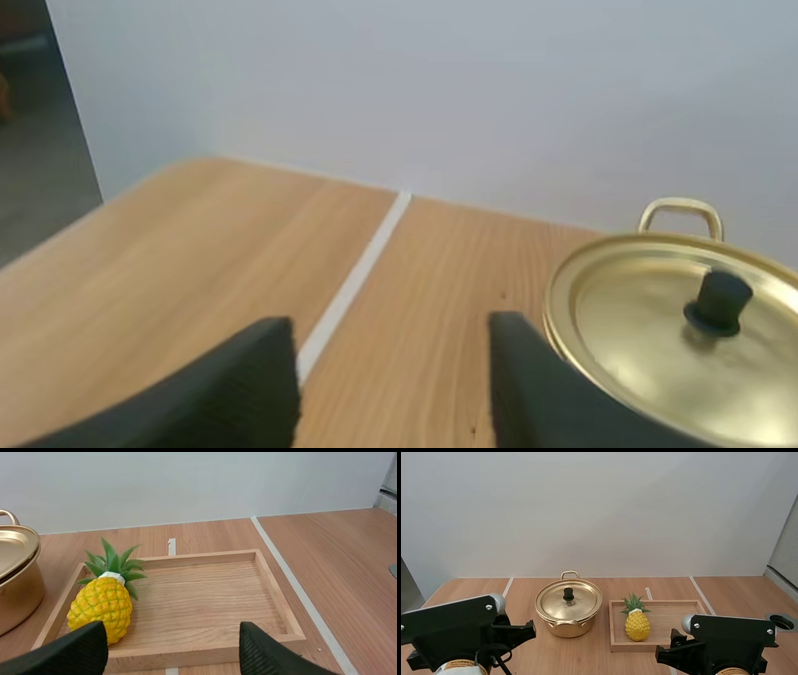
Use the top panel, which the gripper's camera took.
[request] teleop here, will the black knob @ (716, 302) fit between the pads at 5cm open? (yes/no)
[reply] Yes.
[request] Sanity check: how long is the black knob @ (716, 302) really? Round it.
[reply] 3cm.
